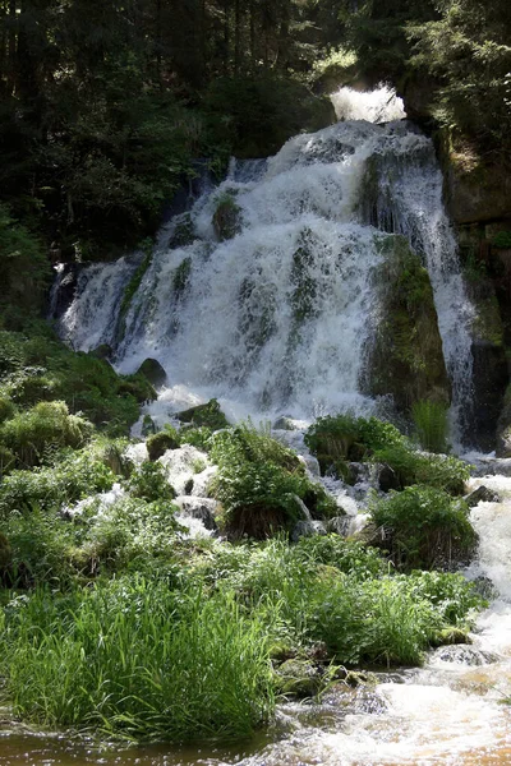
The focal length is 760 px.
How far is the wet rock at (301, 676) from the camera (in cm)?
521.5
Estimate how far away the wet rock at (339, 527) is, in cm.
917.2
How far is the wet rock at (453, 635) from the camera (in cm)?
630.9
